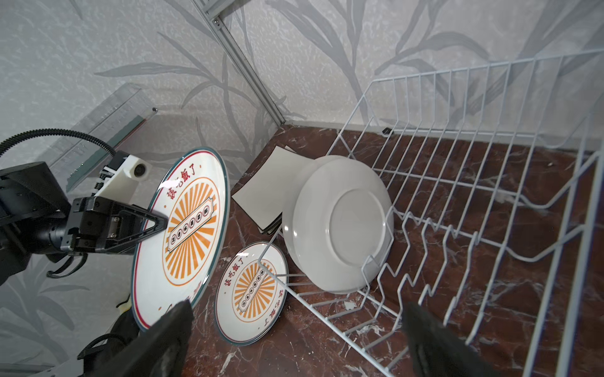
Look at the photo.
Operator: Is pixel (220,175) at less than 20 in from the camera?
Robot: yes
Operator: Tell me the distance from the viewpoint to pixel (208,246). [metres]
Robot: 0.226 m
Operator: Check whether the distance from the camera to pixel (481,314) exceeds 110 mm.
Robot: yes
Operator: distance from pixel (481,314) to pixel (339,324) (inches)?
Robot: 7.6 in
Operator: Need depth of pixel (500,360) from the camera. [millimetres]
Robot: 249 mm
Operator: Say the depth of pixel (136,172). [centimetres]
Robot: 33.5 cm
